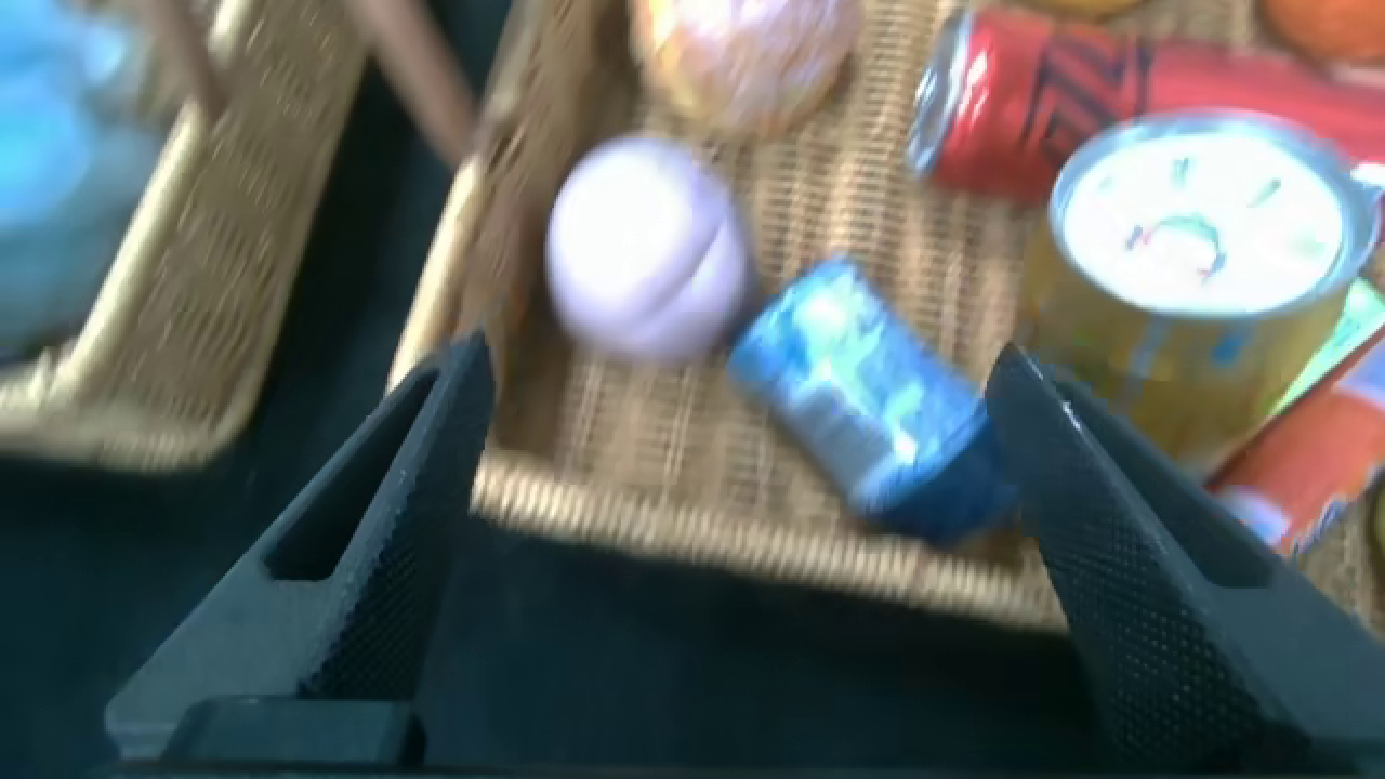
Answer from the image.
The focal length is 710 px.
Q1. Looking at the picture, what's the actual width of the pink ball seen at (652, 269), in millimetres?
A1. About 59 millimetres

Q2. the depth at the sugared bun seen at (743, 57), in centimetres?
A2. About 22.0 centimetres

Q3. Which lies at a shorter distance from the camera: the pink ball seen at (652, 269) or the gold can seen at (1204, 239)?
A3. The gold can

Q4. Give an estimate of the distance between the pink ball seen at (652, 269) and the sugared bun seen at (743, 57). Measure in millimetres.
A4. About 79 millimetres

